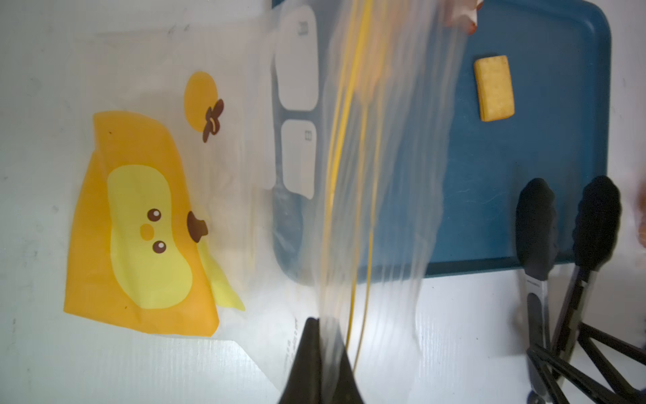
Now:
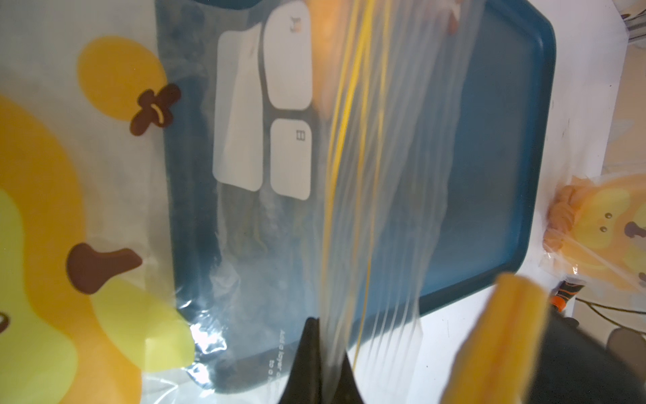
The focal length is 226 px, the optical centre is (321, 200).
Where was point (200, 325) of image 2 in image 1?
[282, 237]
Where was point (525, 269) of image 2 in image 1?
[613, 265]
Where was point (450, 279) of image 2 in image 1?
[496, 250]
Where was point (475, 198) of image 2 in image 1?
[519, 173]
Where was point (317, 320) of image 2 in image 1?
on the gripper
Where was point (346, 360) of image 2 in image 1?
on the gripper
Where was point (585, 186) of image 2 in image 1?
out of view
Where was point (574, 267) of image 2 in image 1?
out of view
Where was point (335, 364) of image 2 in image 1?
on the gripper
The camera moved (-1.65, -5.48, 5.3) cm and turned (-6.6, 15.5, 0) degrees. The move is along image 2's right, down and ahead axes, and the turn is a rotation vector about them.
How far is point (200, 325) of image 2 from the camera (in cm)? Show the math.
Same point in image 1: (282, 237)
Lens distortion: small, but non-square pixels can throw off triangulation
Depth ≈ 12.1 cm
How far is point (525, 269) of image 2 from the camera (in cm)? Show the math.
Same point in image 1: (613, 265)
Lens distortion: small
With the camera's turn undone = (613, 265) rotated by (6.6, -15.5, 0) degrees = (486, 226)
Parallax in y = 226 - 269 = -43 px
Pixels from centre = 226 - 200 = 26 px
Depth = (focal length × move down - pixels from centre × move ahead) / parallax = (226 × (-5.48) - 26 × 5.3) / (-43) = (-1238.48 - 137.8) / (-43) = -1376.28 / (-43) = 32.0 cm
